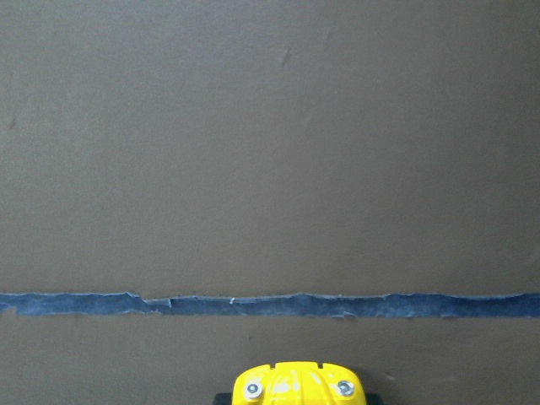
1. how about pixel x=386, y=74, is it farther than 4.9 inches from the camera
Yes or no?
Yes
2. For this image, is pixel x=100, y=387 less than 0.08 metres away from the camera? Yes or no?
No
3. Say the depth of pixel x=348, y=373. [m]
Roughly 0.139 metres.
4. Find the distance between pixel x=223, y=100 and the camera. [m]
0.172 metres.
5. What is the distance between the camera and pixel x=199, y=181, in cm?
Roughly 16.9 centimetres.
